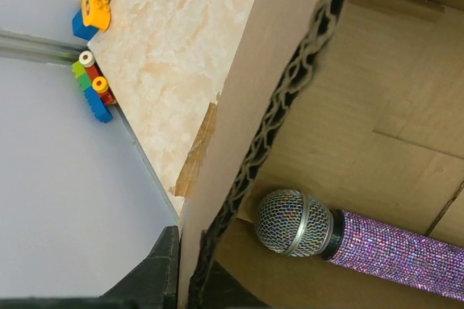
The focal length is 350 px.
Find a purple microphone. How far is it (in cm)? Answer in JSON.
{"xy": [301, 229], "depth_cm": 24.2}
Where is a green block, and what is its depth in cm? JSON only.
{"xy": [77, 68], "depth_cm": 65.4}
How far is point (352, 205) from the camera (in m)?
0.27
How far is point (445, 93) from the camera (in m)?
0.23
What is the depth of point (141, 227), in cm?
57.8
